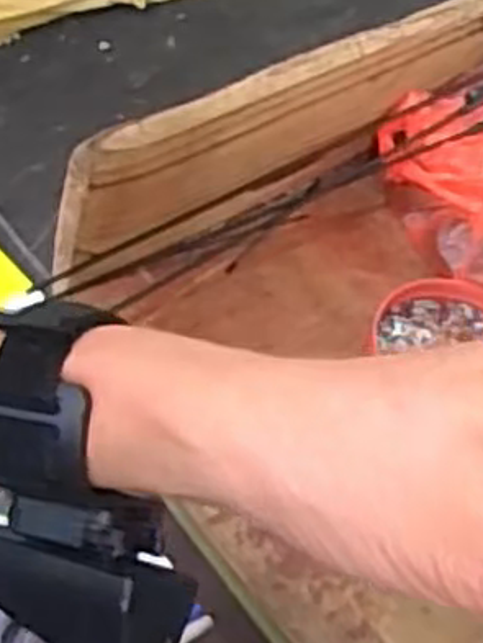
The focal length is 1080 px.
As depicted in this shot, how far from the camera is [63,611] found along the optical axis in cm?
30.3

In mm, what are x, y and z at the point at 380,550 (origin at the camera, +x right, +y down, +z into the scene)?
(29, 49, 245)

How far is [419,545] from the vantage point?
9.49 inches

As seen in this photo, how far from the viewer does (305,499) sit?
252 mm

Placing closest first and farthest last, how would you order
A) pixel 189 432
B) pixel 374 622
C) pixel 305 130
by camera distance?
pixel 189 432, pixel 374 622, pixel 305 130

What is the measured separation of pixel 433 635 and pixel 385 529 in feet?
0.682

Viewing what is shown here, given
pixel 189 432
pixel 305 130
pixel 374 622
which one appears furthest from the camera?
pixel 305 130

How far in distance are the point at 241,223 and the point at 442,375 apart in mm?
331

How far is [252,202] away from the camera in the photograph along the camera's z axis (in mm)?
565

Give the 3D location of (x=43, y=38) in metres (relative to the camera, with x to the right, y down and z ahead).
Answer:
(-0.350, -0.501, 1.857)

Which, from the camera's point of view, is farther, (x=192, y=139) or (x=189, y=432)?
(x=192, y=139)

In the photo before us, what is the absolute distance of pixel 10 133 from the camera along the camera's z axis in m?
1.720

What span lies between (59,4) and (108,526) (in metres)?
1.690

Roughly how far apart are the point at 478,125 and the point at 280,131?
11.4 cm

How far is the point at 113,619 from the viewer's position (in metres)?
0.296

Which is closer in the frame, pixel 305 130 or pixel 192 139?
pixel 192 139

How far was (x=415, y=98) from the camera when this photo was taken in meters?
0.573

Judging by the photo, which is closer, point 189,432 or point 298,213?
point 189,432

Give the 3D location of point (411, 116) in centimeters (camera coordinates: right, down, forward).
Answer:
(8.9, -10.8, 57.2)

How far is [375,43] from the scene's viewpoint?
52.8 centimetres

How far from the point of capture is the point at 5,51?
181.0cm

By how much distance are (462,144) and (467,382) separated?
12.80 inches

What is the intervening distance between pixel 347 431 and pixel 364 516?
0.061ft
